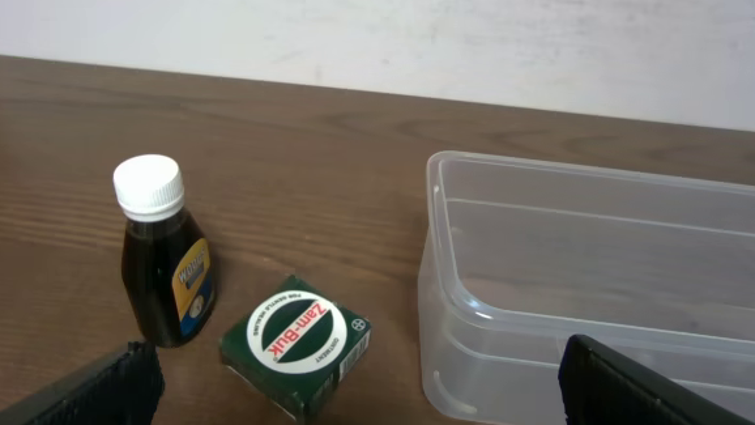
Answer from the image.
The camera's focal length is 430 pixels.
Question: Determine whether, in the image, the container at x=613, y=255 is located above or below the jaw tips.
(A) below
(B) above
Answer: (B) above

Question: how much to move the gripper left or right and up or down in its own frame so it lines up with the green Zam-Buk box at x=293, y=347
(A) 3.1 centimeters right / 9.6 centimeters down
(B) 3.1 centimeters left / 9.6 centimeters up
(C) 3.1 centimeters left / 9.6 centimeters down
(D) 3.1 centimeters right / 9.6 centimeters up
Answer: (C) 3.1 centimeters left / 9.6 centimeters down

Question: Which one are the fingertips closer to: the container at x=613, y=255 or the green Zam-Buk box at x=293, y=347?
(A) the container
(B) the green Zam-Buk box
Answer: (B) the green Zam-Buk box

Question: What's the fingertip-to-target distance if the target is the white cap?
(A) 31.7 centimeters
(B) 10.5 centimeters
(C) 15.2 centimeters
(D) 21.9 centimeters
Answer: (C) 15.2 centimeters

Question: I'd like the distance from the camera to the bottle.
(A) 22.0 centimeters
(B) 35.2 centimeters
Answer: (A) 22.0 centimeters

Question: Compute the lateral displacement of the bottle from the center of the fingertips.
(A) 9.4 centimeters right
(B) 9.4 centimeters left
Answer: (B) 9.4 centimeters left

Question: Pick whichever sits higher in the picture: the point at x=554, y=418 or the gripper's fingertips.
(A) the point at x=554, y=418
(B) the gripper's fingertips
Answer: (B) the gripper's fingertips

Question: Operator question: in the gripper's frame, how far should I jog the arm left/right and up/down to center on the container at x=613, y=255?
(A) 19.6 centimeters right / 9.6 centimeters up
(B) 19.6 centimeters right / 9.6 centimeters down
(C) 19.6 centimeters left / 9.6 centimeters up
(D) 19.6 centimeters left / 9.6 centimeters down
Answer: (B) 19.6 centimeters right / 9.6 centimeters down

